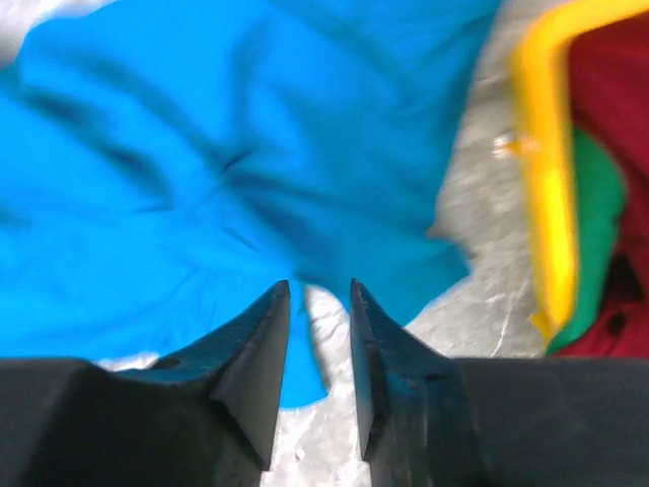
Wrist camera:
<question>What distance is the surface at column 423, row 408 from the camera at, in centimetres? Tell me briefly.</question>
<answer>Roughly 4.0 cm from the viewpoint.</answer>
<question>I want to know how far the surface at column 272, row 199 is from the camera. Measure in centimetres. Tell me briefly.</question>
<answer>Roughly 24.3 cm from the viewpoint.</answer>
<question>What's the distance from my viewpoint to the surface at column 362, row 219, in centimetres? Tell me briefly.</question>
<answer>I'd estimate 25.0 cm.</answer>
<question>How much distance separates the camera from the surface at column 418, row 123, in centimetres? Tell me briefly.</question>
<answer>22.6 cm.</answer>
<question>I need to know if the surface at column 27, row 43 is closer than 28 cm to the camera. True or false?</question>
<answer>true</answer>
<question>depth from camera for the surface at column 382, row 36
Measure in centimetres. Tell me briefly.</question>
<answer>The surface at column 382, row 36 sits about 20.7 cm away.</answer>
